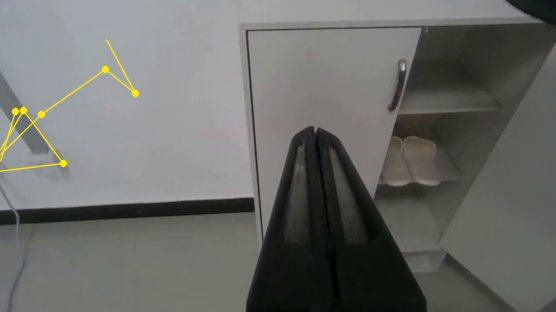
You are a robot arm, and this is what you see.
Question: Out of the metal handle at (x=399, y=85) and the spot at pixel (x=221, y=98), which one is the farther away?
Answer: spot at pixel (x=221, y=98)

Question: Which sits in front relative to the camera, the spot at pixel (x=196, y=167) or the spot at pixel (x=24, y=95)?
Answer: spot at pixel (x=24, y=95)

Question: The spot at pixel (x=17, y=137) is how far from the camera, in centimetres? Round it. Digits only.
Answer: 97

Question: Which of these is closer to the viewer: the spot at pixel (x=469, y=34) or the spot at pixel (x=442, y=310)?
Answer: spot at pixel (x=469, y=34)

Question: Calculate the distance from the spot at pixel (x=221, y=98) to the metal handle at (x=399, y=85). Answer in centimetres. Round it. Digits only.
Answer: 51

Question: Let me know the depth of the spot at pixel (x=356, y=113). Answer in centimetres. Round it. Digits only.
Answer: 60

